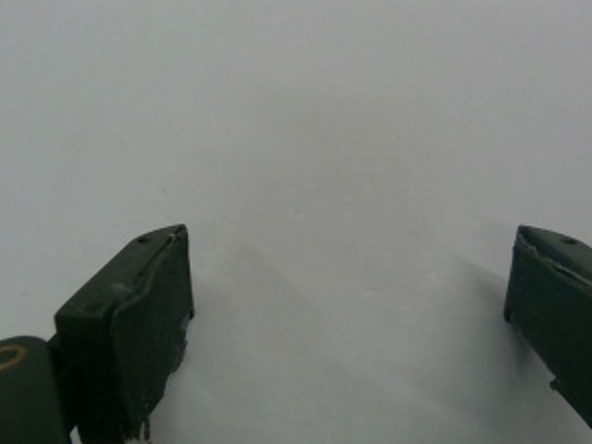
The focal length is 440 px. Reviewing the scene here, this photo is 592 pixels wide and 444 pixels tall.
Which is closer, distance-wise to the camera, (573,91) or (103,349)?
(103,349)

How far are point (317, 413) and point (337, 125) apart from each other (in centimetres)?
8.3

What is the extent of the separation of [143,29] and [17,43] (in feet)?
0.141

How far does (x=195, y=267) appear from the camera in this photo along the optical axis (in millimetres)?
113

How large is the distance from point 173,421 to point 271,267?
0.136ft

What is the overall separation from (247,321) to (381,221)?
0.145 ft

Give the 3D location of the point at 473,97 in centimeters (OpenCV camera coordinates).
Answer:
(5.8, -4.1, 13.9)

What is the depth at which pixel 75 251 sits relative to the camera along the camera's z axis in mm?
116

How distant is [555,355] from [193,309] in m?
0.077

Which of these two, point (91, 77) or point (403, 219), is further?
point (91, 77)

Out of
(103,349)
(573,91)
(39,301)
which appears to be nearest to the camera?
(103,349)

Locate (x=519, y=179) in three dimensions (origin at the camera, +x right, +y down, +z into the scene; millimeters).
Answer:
(65, -12, 123)

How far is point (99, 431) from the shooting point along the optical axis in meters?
0.065

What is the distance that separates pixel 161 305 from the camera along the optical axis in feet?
0.252

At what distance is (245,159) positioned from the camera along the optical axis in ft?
0.422

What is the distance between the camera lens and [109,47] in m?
0.155

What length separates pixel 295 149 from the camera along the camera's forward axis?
13.0cm

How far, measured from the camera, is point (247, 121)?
5.35 inches

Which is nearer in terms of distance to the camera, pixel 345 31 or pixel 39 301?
pixel 39 301

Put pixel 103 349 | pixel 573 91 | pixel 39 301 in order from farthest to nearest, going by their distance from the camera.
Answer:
pixel 573 91 > pixel 39 301 > pixel 103 349

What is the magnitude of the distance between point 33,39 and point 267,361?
141 millimetres

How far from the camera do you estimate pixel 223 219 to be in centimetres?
11.9

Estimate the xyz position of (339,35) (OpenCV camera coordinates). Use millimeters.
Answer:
(16, -67, 155)
